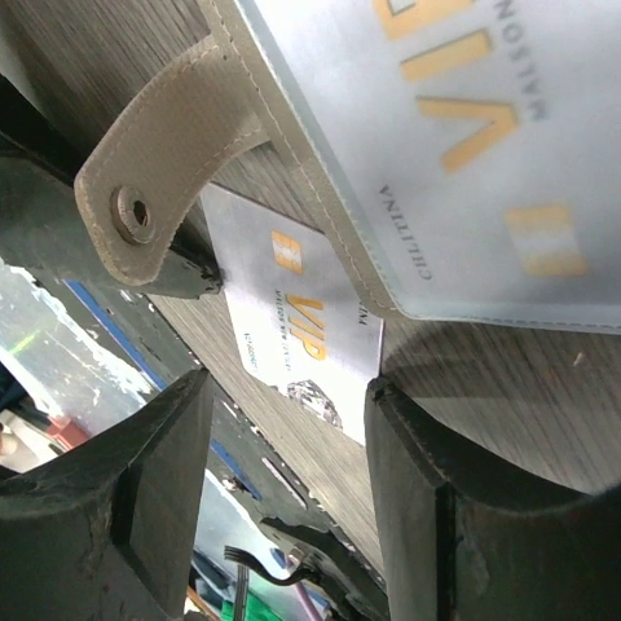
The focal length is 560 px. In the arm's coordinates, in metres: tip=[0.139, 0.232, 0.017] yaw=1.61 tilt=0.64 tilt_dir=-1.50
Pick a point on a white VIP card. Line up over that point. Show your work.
White VIP card: pixel (305, 329)
Going straight down, the gripper lands at: (317, 349)
Error right in the picture ≈ -0.004 m
Error up in the picture ≈ 0.007 m
Picture right, in the arm's axes = (cos(yaw), sin(yaw)) = (cos(1.61), sin(1.61)) = (-0.039, 0.999)
Picture up, in the arm's axes = (-sin(yaw), cos(yaw)) = (-0.999, -0.039)
Move = error right × picture right + error up × picture up = -0.004 × (-0.039, 0.999) + 0.007 × (-0.999, -0.039) = (-0.007, -0.004) m
Goal = tip + move = (0.139, 0.232) + (-0.007, -0.004) = (0.132, 0.228) m
Distance to move = √((-0.007)² + (-0.004)²) = 0.008 m
Lined up to begin with (within 0.02 m)? 0.008 < 0.02, so yes
